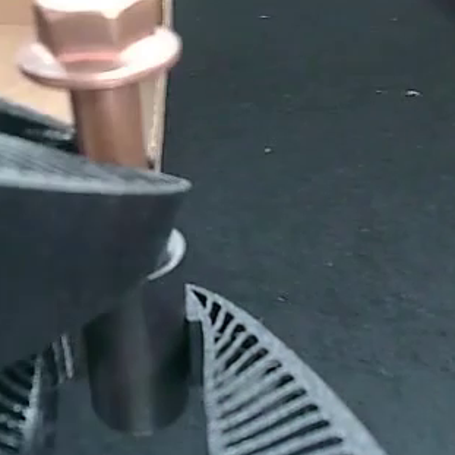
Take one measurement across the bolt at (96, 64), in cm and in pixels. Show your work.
Real size: about 1.9 cm
Edges: (28, 46), (147, 79)
Apparent size = sqrt((147 - 28)^2 + (79 - 46)^2) = 123 px
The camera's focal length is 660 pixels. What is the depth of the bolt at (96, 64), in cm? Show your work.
Distance from the camera = focal length * real size / apparent size = 660 * 1.9 / 123 = 10.2 cm
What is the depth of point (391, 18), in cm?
39.3
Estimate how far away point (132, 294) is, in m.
0.113
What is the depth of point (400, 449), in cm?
23.7
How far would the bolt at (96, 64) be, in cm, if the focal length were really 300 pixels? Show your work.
Distance from the camera = focal length * real size / apparent size = 300 * 1.9 / 123 = 4.6 cm
